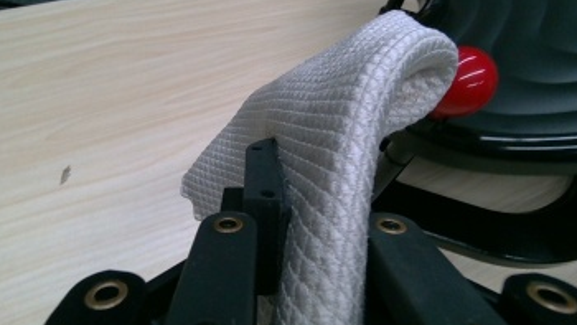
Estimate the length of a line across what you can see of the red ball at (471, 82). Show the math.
Actual span ≈ 3.0 cm
Opposite edges: (457, 116), (484, 52)
Span in pixels = √((484 - 457)² + (116 - 52)²) = 69 px
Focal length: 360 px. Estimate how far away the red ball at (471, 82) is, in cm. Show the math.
Depth = focal length · actual span / span in pixels = 360 · 3.0 / 69 = 15.7 cm
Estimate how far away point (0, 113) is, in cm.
29.7
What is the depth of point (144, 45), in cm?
35.6
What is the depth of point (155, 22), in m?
0.376
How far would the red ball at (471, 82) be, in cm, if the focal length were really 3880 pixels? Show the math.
Depth = focal length · actual span / span in pixels = 3880 · 3.0 / 69 = 168.7 cm
